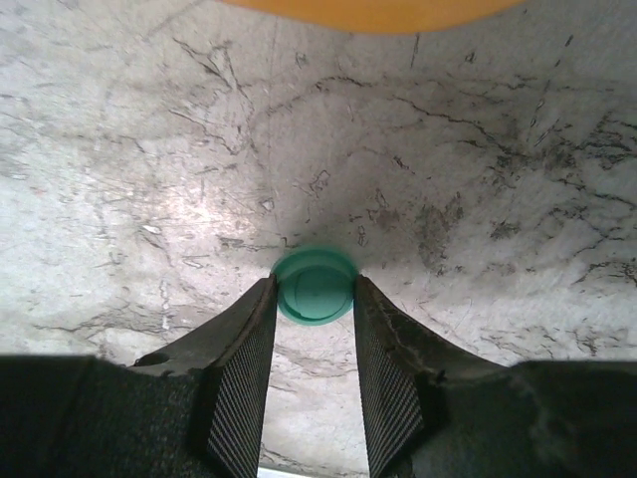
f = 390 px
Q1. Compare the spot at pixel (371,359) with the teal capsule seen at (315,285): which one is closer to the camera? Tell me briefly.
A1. Pretty sure it's the spot at pixel (371,359).

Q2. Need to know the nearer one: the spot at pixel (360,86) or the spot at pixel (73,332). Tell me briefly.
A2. That's the spot at pixel (360,86).

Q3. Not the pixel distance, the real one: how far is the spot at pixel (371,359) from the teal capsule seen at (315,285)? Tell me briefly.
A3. Roughly 5.4 cm in a straight line.

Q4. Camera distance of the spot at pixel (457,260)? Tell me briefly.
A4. That's 15.9 cm.

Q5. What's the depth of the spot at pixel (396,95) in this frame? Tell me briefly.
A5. Roughly 13.1 cm.

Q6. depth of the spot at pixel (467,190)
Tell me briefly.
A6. I'd estimate 14.6 cm.

